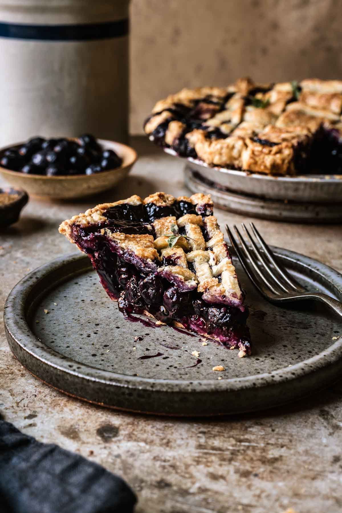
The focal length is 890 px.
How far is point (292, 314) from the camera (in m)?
0.488
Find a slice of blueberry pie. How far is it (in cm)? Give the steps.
Location: (166, 263)
Opposite edges: (90, 209), (248, 331)
Size in pixels = sqrt((248 - 90)^2 + (331 - 209)^2) = 200 px
Physical size: about 10.9 cm
Depth = focal length * physical size / size in pixels = 890 * 10.9 / 200 = 48.5 cm
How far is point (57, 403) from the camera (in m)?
0.423
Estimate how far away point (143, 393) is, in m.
0.407
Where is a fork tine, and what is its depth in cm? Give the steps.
Location: (245, 264)
Opposite edges: (225, 225), (266, 296)
Size in pixels = sqrt((266 - 225)^2 + (296 - 225)^2) = 82 px
Physical size: about 4.8 cm
Depth = focal length * physical size / size in pixels = 890 * 4.8 / 82 = 52.1 cm
